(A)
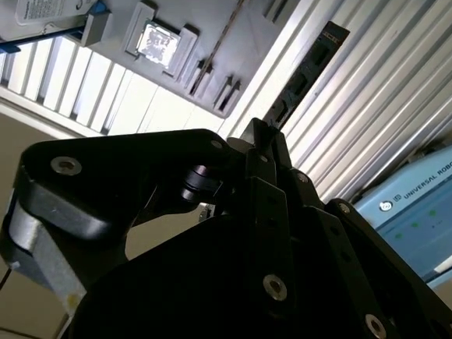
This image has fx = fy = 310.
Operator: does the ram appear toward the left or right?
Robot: right
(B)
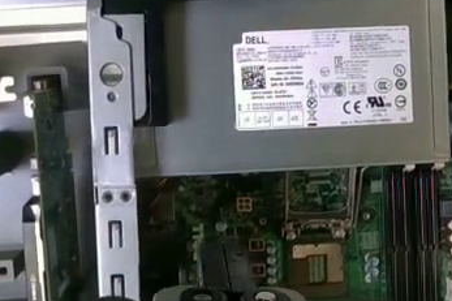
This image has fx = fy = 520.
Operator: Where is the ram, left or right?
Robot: left
